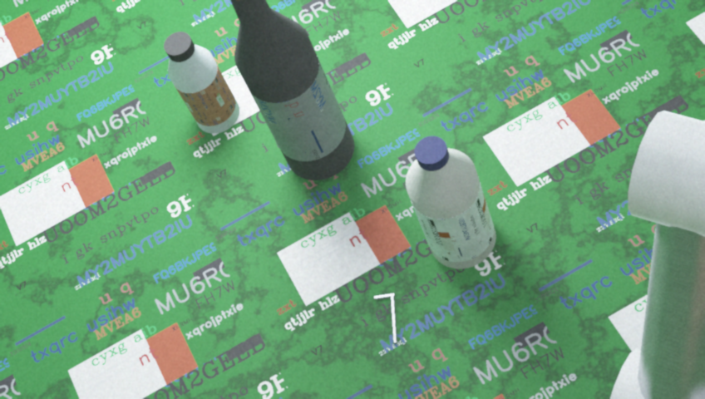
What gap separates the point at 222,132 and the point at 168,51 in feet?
0.450

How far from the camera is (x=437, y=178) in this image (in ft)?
4.280

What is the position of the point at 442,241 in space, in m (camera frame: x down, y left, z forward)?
(0.041, -0.087, 1.376)

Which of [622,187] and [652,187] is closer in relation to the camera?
[652,187]

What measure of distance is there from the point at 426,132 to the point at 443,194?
0.211 metres

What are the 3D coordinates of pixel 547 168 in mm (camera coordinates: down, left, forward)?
(-32, -199, 1455)

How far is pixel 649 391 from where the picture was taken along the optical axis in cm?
110.1

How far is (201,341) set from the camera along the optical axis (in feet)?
4.756

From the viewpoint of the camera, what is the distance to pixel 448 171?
130.5 cm

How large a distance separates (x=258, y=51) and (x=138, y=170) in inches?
11.85

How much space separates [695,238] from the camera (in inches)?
38.95

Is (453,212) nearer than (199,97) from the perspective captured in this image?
Yes

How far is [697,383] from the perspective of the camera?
42.55 inches

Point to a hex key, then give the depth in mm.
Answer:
[392, 313], 1410 mm

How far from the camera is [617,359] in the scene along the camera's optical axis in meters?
1.334

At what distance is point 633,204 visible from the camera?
99.0 centimetres

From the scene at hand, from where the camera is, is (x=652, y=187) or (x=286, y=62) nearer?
(x=652, y=187)

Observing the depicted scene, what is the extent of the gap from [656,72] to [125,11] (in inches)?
24.96
